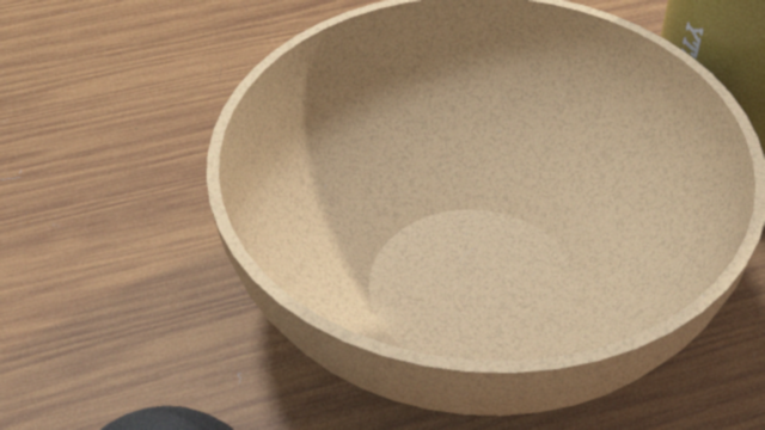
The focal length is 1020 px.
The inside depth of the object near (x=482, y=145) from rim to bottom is 0.05 m.
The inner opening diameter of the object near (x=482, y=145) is 0.12 m.
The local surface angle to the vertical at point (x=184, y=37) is 90 degrees.
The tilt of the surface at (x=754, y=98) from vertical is 0 degrees.
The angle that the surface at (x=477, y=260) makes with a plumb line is 90 degrees.
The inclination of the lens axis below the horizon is 46 degrees.
